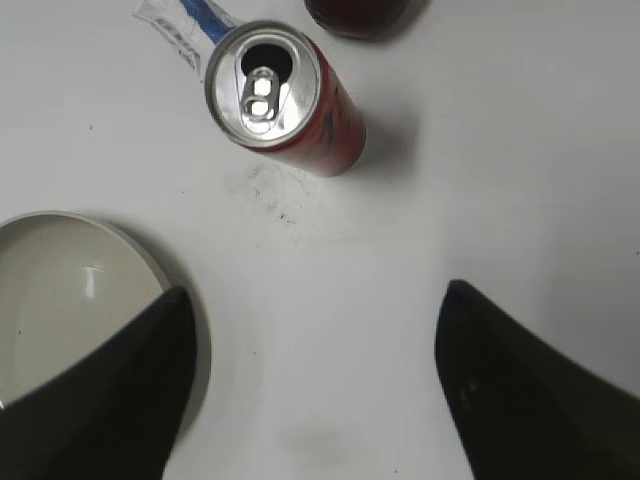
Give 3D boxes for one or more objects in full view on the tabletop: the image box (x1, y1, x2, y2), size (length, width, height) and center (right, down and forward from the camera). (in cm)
1. red soda can: [205, 21, 366, 176], [5.6, 5.2, 14.0], [-0.7, -6.9, 27.6] cm

